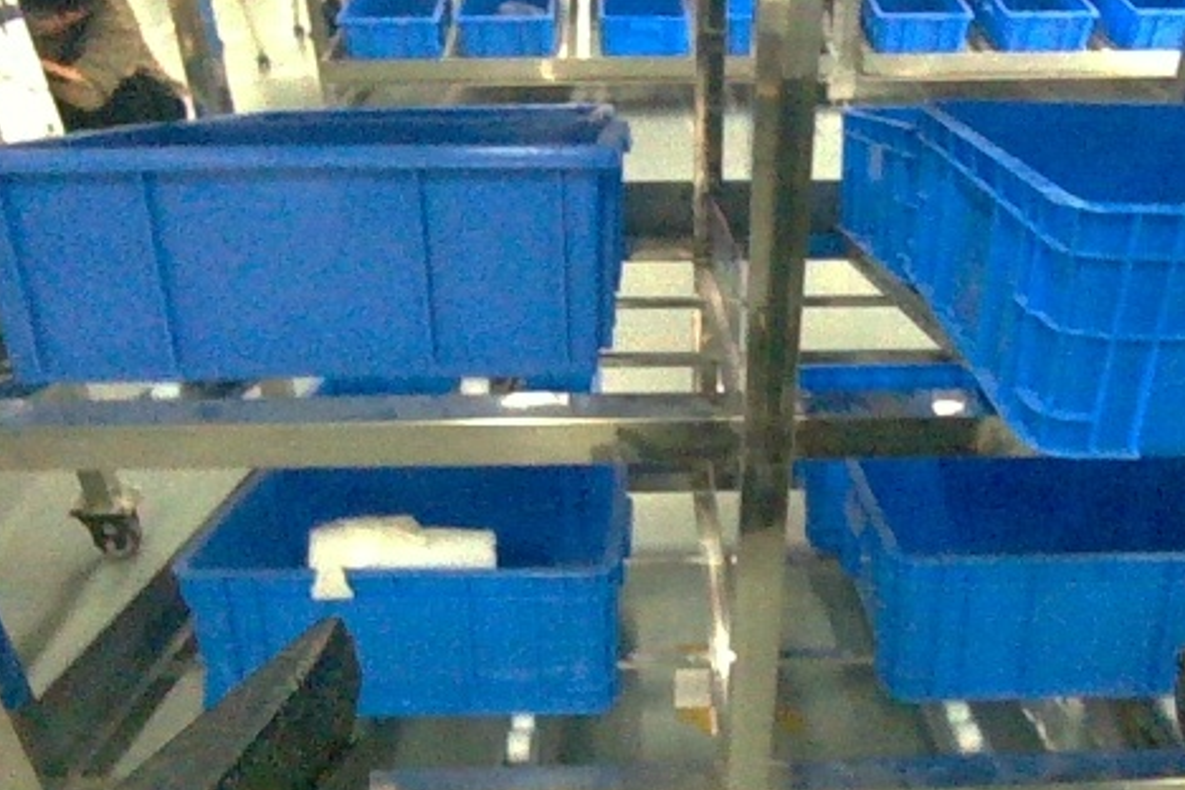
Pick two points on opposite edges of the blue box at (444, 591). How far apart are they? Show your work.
True span ≈ 41.5 cm
Endpoints: (183, 595), (619, 589)
Span in the image = √((619 − 183)² + (595 − 589)²) = 436 px
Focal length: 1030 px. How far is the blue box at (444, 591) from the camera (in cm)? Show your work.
Depth = focal length × true span / span in the image = 1030 × 41.5 / 436 = 98.0 cm
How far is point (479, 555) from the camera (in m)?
1.001
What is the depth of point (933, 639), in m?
1.028
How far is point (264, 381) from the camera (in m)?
0.789
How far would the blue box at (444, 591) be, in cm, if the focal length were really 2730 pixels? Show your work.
Depth = focal length × true span / span in the image = 2730 × 41.5 / 436 = 259.9 cm
